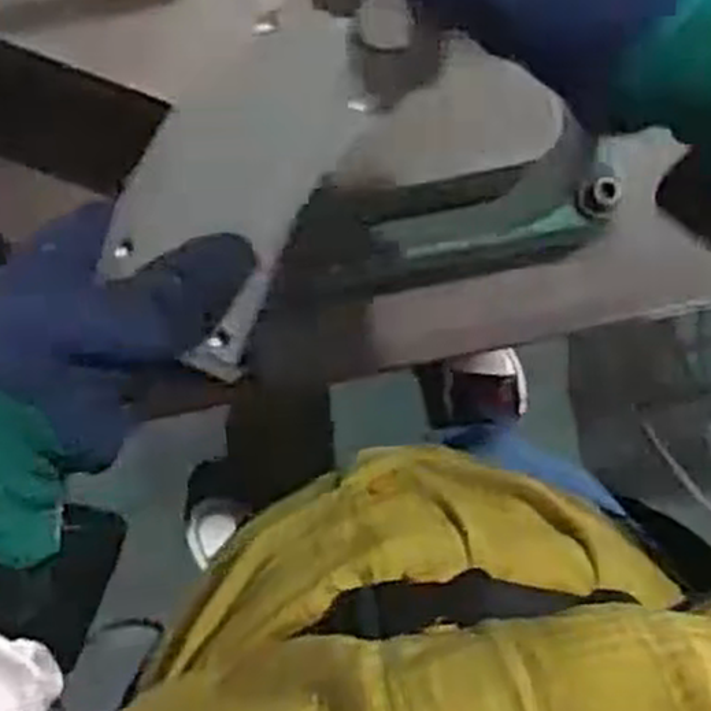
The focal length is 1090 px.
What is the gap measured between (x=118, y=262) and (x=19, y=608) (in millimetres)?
144

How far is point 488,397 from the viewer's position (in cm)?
135.6

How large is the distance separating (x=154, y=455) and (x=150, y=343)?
3.116 ft

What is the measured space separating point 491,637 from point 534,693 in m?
0.030

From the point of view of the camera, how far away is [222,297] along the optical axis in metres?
0.417

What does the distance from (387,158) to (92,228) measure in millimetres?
229

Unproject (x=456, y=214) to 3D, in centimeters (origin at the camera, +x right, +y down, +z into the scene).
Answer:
(5.7, -7.8, 62.6)

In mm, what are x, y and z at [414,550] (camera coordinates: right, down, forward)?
(22, 73, 406)

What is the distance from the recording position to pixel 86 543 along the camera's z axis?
463mm

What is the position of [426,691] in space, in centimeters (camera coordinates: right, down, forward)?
(1.9, 8.8, 27.9)

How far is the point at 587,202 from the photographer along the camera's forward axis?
1.983ft

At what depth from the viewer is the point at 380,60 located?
393mm

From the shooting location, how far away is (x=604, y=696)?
0.878 ft

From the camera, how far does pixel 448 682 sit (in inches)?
11.06

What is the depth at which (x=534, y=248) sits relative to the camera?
0.626 meters

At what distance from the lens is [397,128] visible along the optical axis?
1.980 feet
